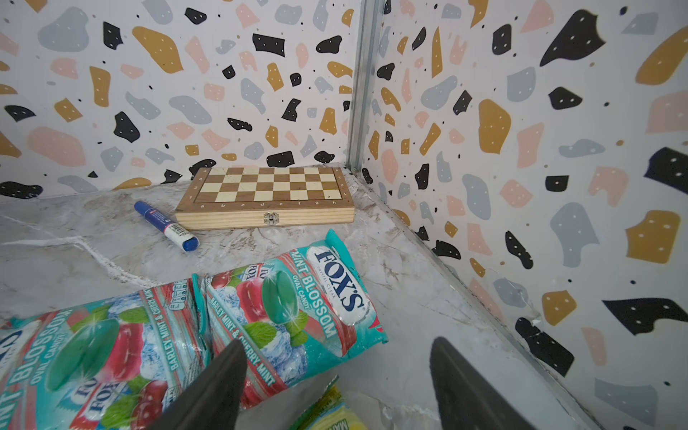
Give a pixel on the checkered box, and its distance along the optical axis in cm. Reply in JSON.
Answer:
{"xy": [266, 192], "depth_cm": 36.2}

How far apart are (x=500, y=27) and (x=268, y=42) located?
0.335m

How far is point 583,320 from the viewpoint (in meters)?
0.246

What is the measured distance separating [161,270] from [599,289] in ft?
1.500

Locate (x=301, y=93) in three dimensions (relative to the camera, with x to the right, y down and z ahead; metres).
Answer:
(-0.072, -0.218, 0.466)

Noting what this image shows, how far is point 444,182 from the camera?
367 mm

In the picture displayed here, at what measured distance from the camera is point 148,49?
350 millimetres

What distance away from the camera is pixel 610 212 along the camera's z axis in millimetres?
219

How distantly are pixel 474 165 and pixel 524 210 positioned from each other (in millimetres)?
79

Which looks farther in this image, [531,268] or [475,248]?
[475,248]

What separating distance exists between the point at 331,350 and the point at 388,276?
0.404 feet

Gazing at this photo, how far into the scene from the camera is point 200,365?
0.188 meters

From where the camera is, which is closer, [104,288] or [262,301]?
[262,301]

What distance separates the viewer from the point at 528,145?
26.4 cm

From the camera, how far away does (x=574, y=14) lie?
21.8 cm

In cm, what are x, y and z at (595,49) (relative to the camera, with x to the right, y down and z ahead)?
(22.5, -13.4, 21.0)

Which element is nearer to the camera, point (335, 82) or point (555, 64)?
point (555, 64)

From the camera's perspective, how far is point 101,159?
392mm
